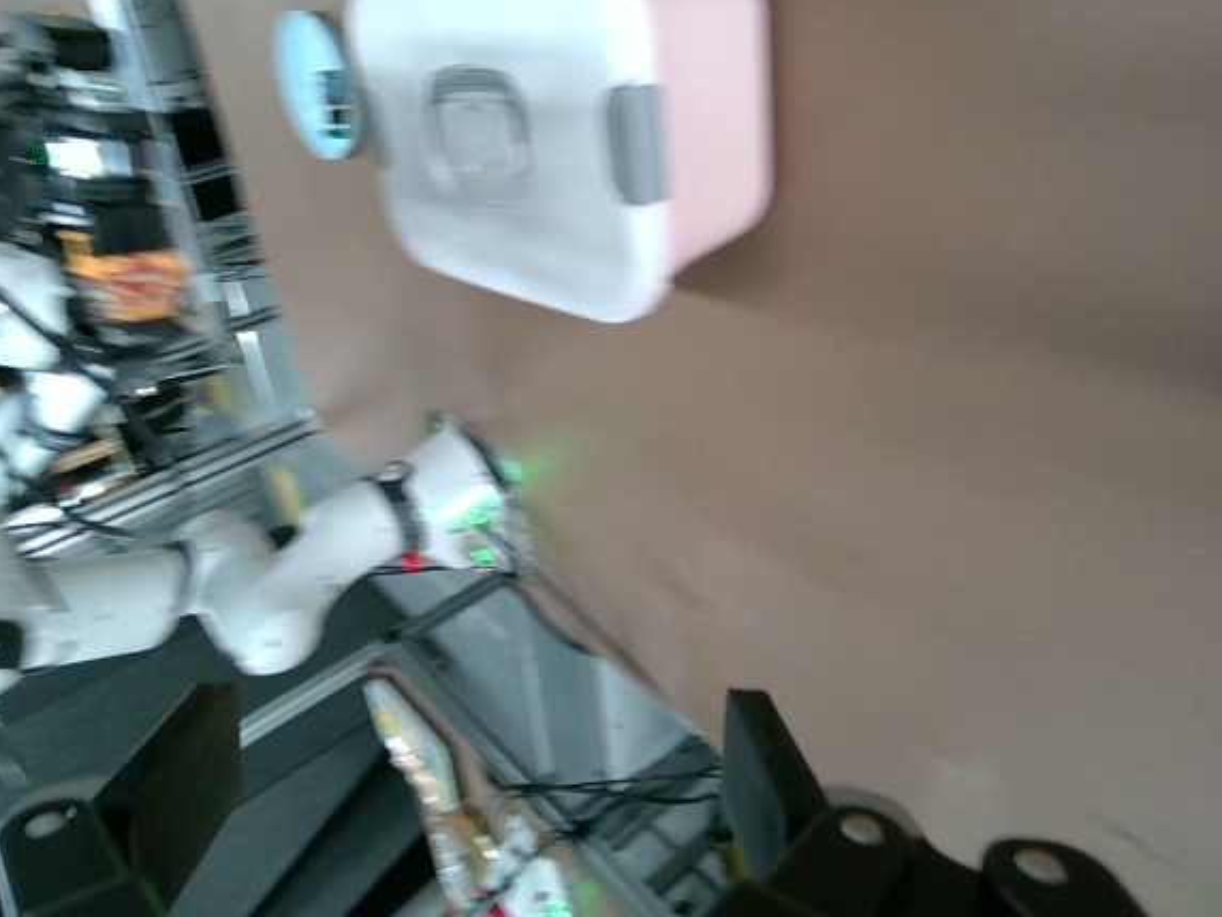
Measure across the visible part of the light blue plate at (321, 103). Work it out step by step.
Real span ≈ 18.4 cm
Edges: (291, 11), (341, 156)
Span in the image = √((341 − 291)² + (156 − 11)²) = 153 px
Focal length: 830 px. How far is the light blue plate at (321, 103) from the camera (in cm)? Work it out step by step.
Distance from the camera = focal length × real span / span in the image = 830 × 18.4 / 153 = 99.8 cm
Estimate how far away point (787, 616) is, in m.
0.748
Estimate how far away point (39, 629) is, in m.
0.744
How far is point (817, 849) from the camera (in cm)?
10.2
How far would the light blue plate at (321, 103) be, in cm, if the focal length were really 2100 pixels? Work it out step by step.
Distance from the camera = focal length × real span / span in the image = 2100 × 18.4 / 153 = 252.5 cm
